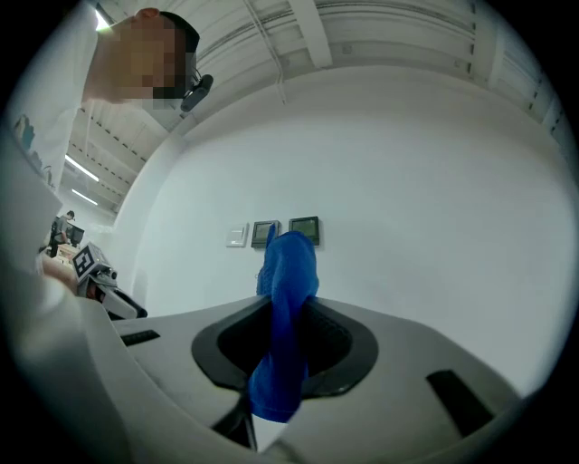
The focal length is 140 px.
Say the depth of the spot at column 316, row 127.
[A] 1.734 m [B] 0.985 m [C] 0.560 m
C
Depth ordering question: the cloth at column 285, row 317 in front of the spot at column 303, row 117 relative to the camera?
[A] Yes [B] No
A
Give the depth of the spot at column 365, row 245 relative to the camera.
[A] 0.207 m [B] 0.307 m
B
